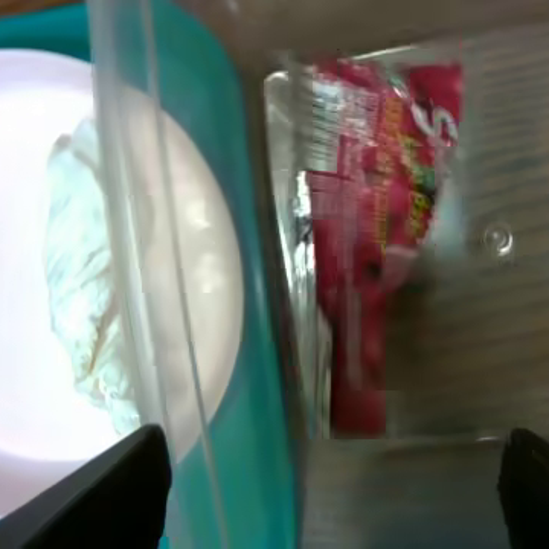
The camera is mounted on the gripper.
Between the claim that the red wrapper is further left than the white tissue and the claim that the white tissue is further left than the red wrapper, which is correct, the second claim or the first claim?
the second claim
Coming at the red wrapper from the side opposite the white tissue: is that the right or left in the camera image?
right
